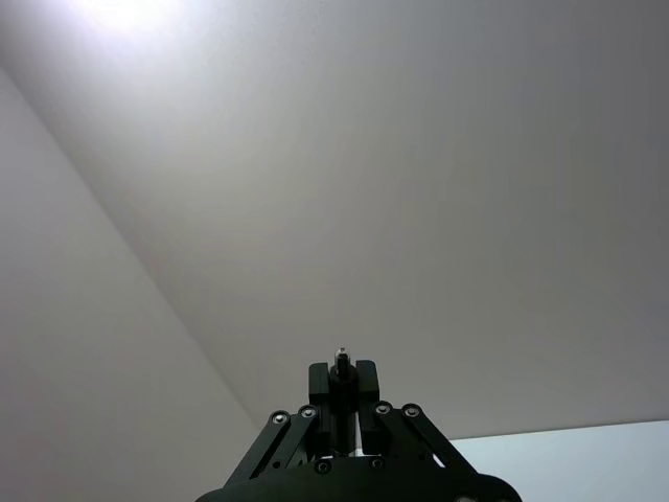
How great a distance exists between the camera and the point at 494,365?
583 millimetres

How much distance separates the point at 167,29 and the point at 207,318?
0.549 m

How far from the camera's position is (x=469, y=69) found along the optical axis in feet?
1.451

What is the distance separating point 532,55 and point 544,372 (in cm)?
39.4

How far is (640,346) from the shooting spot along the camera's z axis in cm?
47.4

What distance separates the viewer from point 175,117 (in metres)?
0.668

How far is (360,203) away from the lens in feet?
1.908

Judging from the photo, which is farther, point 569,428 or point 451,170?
point 569,428

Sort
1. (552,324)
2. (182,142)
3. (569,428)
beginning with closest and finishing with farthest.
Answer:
(552,324), (569,428), (182,142)

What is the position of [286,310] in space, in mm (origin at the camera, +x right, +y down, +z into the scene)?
(-82, 106, 748)

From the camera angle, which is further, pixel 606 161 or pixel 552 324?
pixel 552 324

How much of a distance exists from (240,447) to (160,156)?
25.62 inches

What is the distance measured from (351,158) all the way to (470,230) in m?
0.183

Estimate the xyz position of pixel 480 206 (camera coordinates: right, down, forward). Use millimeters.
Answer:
(180, -54, 499)

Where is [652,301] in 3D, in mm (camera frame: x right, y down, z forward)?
(351, 55, 447)

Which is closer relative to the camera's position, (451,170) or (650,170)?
(650,170)

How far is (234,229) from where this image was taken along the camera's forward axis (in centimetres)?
72.2

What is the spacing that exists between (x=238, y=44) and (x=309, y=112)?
0.137 m

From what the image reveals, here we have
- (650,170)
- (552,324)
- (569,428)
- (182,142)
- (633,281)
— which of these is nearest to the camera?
(650,170)

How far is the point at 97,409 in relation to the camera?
2.317 feet

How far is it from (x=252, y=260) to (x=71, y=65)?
1.538 ft

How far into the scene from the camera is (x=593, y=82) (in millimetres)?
393

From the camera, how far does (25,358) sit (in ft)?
2.106
